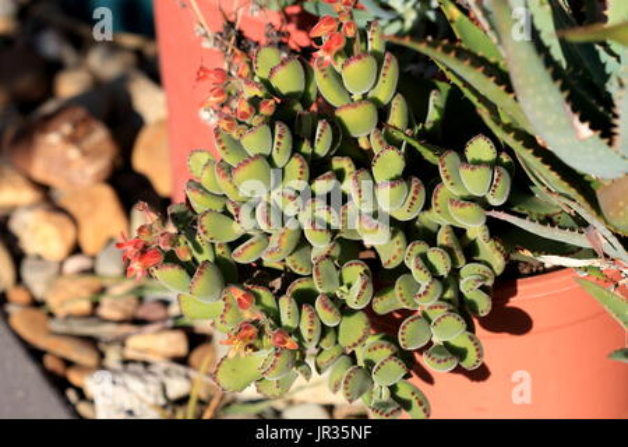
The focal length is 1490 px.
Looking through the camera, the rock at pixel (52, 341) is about 126.0cm away.
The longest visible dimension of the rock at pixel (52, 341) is 8.5cm.
